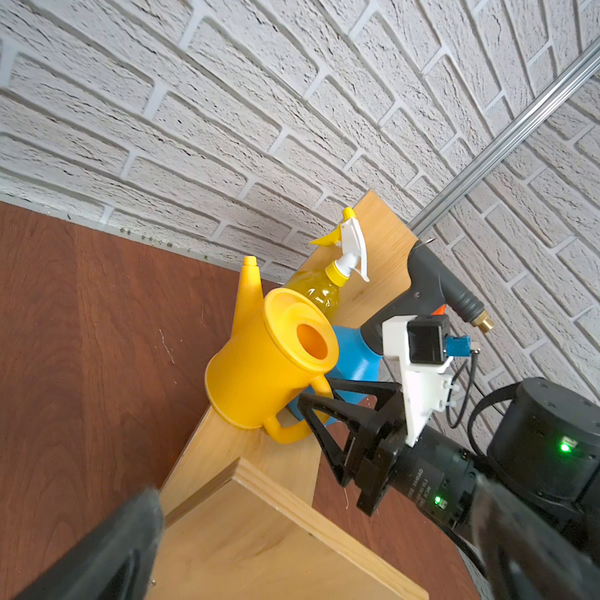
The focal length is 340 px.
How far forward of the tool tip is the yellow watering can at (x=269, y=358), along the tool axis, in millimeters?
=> Close to 197mm.
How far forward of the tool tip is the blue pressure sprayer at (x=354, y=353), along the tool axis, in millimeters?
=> Close to 262mm.
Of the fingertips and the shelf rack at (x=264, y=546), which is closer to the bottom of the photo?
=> The shelf rack at (x=264, y=546) is nearer the bottom of the photo than the fingertips.
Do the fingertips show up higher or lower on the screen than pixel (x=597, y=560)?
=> In the picture, the fingertips appear higher than pixel (x=597, y=560).
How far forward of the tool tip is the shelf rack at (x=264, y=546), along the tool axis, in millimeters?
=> Close to 49mm.
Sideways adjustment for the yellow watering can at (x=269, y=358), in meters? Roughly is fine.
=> That's 0.05m left.
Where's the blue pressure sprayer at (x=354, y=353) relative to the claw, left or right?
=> Looks like right.
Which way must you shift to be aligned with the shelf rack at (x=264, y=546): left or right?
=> Left, judging by the image.
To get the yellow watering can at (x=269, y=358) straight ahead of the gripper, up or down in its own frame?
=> It's down.
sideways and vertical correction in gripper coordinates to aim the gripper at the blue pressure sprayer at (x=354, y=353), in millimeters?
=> Move 39mm right and 130mm down.
